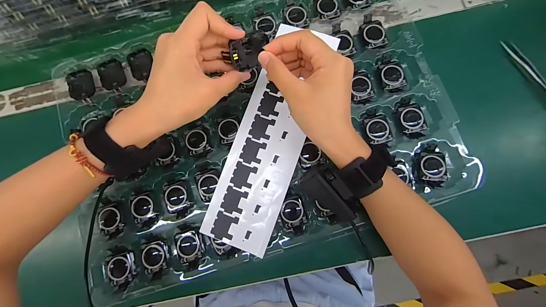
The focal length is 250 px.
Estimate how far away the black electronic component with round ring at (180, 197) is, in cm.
32.6
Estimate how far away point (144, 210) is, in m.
0.321
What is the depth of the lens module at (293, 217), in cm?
31.4
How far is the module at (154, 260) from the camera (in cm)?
31.6
